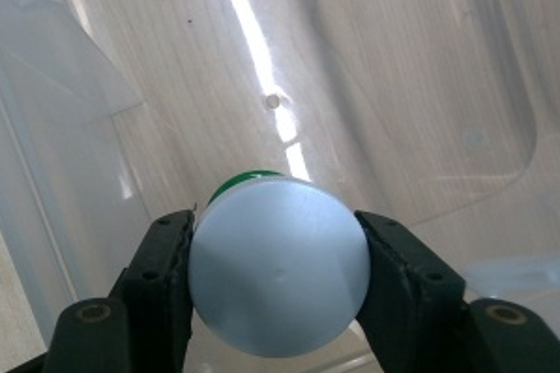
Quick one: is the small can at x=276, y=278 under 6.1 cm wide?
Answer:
yes
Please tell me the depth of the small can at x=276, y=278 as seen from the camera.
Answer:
87 mm
